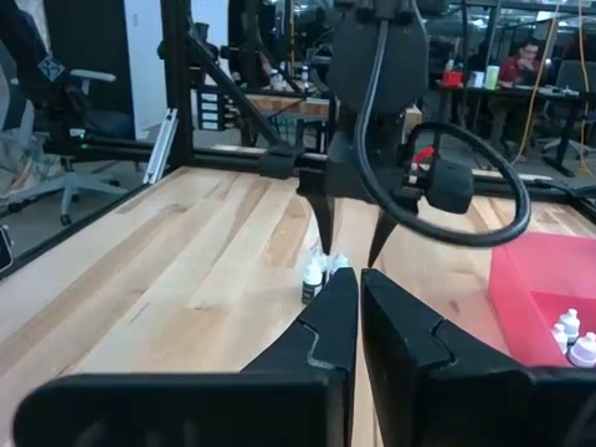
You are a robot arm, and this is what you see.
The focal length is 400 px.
Point (81, 323) lies at roughly 14.1 inches from the camera.
The depth gap between point (82, 26) and the farther point (571, 159) is 41.1 inches.
From the look of it, point (56, 194) is 107.8 inches from the camera.
From the look of it, point (435, 195) is 12.8 inches from the camera.
From where the picture was taken, point (509, 292) is about 13.8 inches away.
The depth at point (416, 204) is 13.7 inches.
The 3D distance between point (81, 323) and point (435, 195) comes to 12.5 inches.
